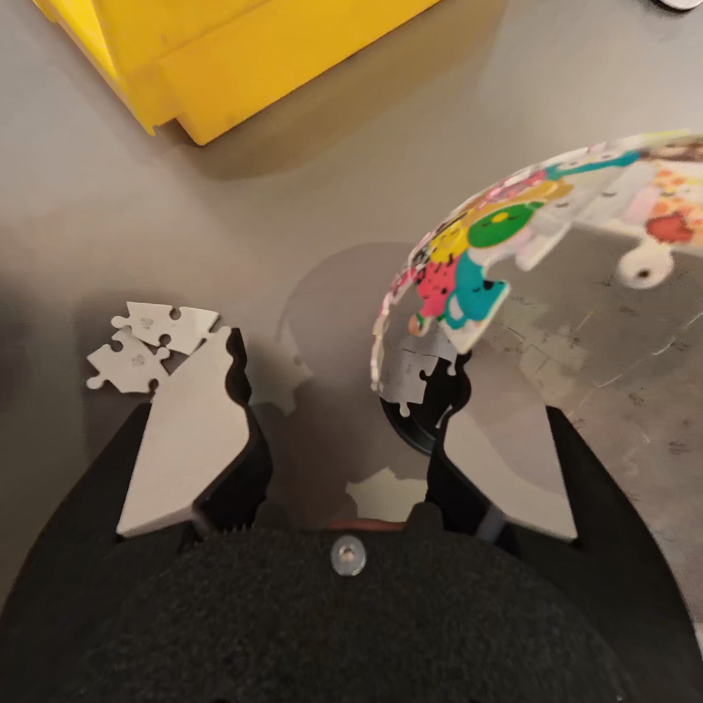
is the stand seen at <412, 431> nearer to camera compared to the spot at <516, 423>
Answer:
No.
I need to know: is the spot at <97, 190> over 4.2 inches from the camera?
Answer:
Yes.
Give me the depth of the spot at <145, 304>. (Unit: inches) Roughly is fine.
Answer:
6 inches.
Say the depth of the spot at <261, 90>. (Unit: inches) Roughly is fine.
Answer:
6 inches.
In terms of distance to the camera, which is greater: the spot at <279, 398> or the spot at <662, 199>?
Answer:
The spot at <279, 398>.
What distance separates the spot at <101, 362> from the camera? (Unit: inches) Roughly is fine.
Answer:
5 inches.
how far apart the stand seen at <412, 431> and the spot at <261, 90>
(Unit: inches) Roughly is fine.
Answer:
7 inches.
